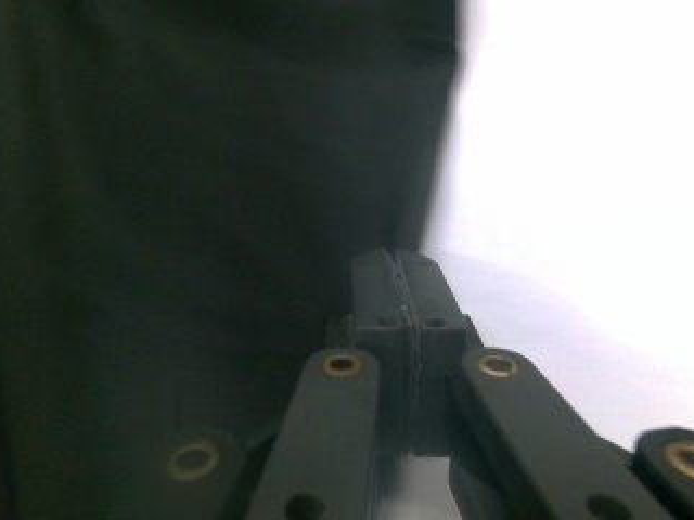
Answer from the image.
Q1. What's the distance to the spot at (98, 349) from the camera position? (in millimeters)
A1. Roughly 156 millimeters from the viewpoint.

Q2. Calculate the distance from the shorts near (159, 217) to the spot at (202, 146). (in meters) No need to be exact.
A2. They're about 0.03 meters apart.

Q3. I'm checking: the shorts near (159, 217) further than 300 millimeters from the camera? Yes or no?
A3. no

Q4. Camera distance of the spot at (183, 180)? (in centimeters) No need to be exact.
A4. Roughly 16 centimeters.

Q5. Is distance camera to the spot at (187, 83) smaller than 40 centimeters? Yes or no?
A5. yes

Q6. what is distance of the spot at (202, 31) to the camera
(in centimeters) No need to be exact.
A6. About 17 centimeters.

